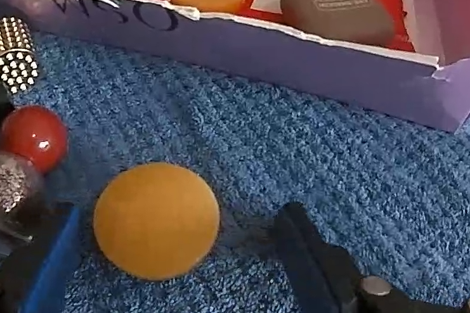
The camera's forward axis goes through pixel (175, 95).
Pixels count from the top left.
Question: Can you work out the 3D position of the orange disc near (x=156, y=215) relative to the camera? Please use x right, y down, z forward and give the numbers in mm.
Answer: -6, 29, 104

